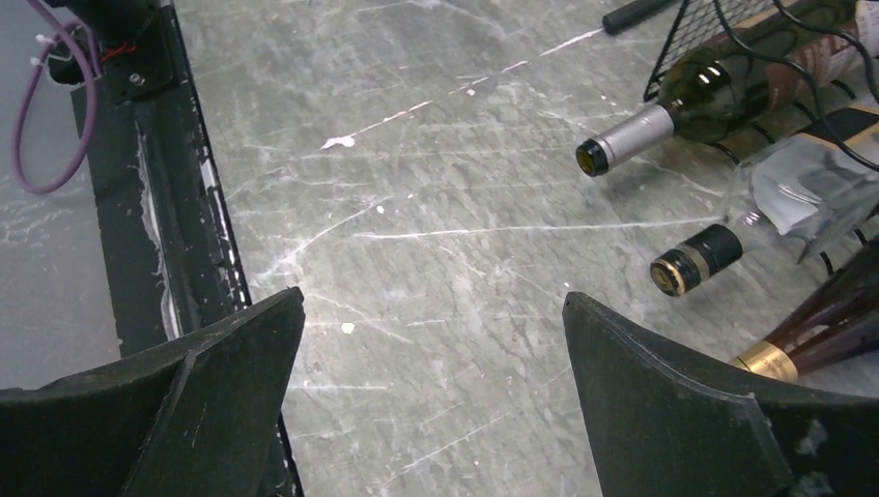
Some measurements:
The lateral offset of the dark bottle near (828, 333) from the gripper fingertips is 0.25 meters to the right.
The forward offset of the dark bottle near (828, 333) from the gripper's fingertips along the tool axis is 0.06 meters.
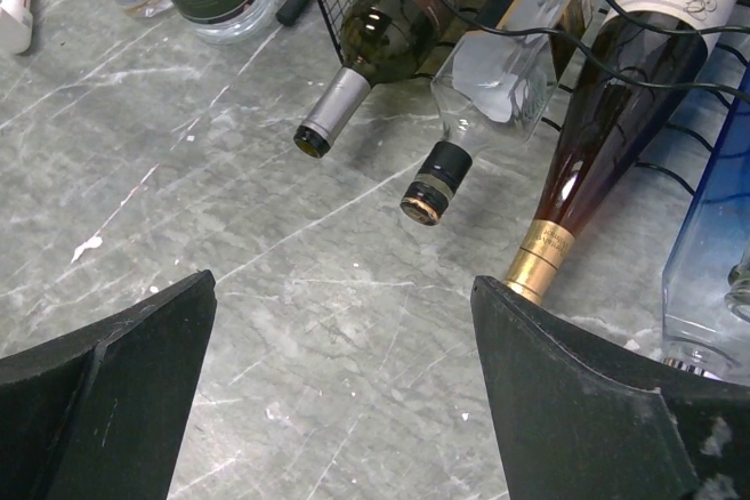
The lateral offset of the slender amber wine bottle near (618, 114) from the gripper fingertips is 0.18 meters to the right.
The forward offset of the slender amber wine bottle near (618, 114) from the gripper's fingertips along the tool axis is 0.19 meters.
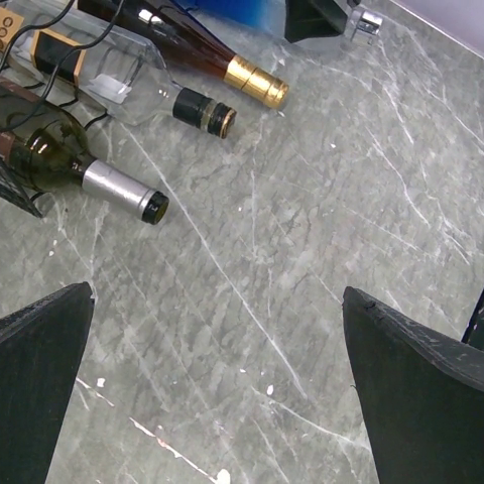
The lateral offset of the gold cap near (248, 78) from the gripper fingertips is 0.02 meters to the right.
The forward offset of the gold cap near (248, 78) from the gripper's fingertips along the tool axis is 0.32 meters.
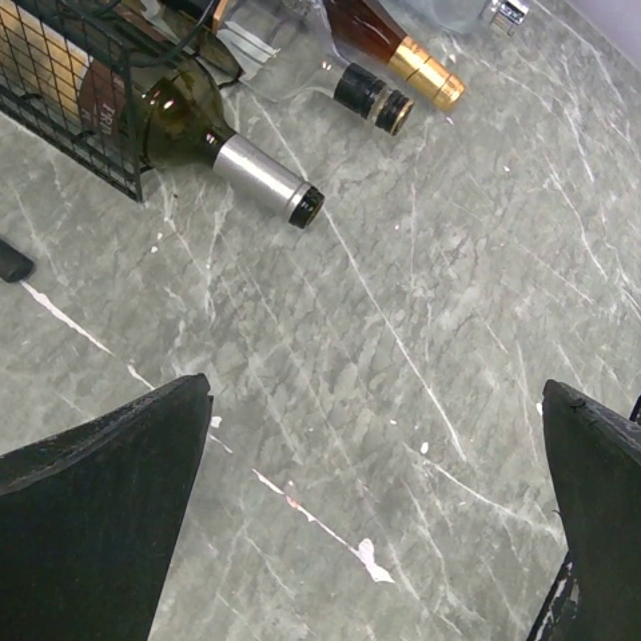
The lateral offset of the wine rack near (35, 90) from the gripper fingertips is 0.21 meters to the left.
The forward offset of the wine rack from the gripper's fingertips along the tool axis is 0.24 meters.
